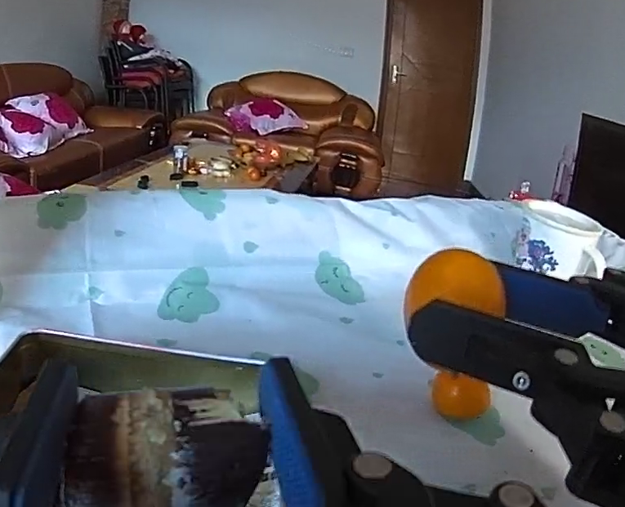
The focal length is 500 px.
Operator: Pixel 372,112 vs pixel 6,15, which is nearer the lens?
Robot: It's pixel 6,15.
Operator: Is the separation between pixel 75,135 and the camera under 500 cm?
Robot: Yep.
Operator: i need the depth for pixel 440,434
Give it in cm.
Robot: Pixel 440,434 sits about 29 cm away.
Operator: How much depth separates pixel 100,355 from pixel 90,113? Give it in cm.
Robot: 303 cm, approximately.
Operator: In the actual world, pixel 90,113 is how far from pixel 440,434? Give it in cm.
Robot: Approximately 361 cm.
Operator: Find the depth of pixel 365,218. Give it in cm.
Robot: Pixel 365,218 sits about 52 cm away.
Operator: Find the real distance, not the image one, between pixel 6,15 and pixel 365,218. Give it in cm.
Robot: Roughly 347 cm in a straight line.
